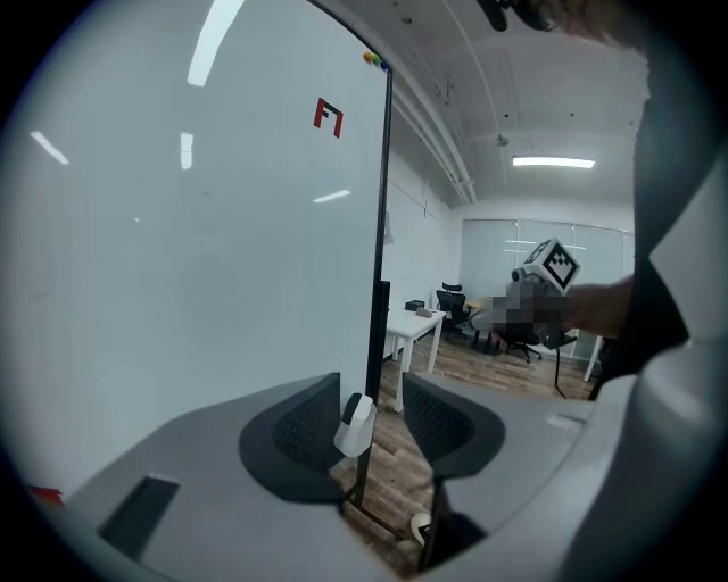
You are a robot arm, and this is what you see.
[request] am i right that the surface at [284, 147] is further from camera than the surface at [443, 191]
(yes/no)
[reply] no
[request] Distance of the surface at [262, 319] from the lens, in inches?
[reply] 6.8
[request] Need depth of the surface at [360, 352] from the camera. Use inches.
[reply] 12.5
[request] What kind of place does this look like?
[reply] An office room
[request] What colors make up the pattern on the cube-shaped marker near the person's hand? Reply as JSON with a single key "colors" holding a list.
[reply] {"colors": ["black", "white"]}
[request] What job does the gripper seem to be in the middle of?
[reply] Handling a small white and black object by a whiteboard
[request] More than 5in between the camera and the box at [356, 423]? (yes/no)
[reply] yes
